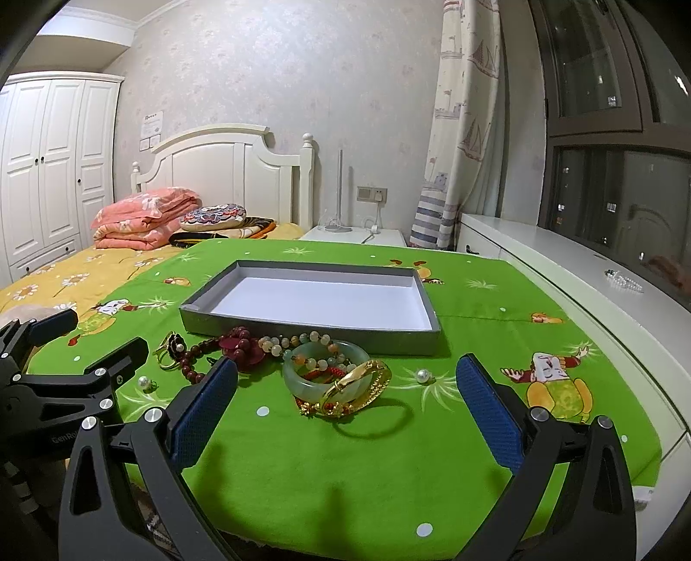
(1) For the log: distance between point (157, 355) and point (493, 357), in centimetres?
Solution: Somewhere around 37.1 cm.
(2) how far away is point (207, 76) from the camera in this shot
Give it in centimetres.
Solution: Approximately 123.8 cm.
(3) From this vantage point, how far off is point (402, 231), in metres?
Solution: Roughly 1.560 m.
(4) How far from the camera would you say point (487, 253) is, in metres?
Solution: That's 0.735 m.
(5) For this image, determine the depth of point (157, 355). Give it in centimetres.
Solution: I'd say 23.1 cm.
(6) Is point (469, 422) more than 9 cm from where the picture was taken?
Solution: Yes
